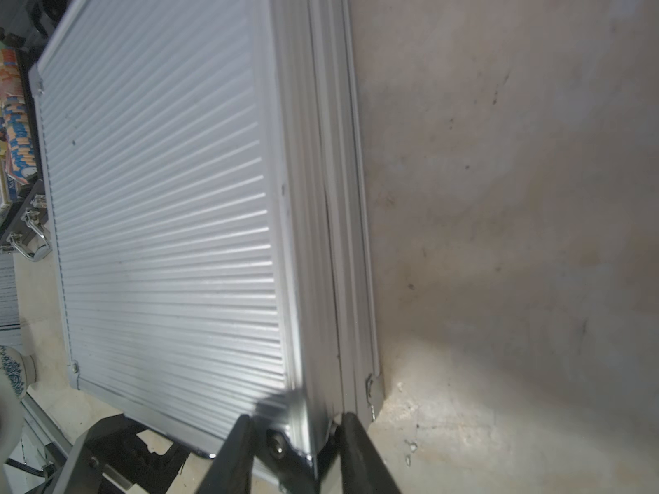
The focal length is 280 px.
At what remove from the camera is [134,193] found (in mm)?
114

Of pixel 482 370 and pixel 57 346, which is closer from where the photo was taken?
pixel 482 370

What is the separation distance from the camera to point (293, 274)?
0.252ft

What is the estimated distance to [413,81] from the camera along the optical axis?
0.381 ft

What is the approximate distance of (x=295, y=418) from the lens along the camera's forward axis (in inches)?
3.10

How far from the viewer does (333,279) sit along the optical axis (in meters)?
0.091

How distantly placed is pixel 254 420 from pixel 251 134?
0.280ft

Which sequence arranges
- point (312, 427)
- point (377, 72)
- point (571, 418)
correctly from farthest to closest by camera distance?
point (377, 72), point (571, 418), point (312, 427)

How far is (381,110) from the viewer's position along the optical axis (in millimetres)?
123

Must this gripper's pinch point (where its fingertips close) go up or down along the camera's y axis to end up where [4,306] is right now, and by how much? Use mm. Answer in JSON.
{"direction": "down", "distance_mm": 52}

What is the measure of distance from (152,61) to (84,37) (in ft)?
0.212

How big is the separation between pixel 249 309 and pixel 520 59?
0.117 m

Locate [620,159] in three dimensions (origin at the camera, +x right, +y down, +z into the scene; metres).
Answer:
(0.084, -0.024, 0.092)

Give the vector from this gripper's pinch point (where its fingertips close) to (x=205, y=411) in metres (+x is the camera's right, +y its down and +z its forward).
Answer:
(-0.039, 0.006, 0.008)

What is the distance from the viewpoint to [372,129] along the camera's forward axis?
0.125m

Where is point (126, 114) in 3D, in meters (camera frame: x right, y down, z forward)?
(-0.088, -0.053, 0.112)

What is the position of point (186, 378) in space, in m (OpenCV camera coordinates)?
(-0.058, 0.049, 0.105)

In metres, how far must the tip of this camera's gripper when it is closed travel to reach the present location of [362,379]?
0.026

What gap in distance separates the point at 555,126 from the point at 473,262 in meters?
0.047

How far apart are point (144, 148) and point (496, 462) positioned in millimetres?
180

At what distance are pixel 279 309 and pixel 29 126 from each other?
39.7cm

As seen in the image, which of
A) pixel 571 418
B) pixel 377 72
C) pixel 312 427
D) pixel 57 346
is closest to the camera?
pixel 312 427

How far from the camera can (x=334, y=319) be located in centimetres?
9.0

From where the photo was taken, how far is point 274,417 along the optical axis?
0.084 m

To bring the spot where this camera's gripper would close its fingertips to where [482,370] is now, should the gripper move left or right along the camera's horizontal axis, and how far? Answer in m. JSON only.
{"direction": "right", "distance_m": 0.067}

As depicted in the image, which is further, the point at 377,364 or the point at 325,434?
the point at 377,364
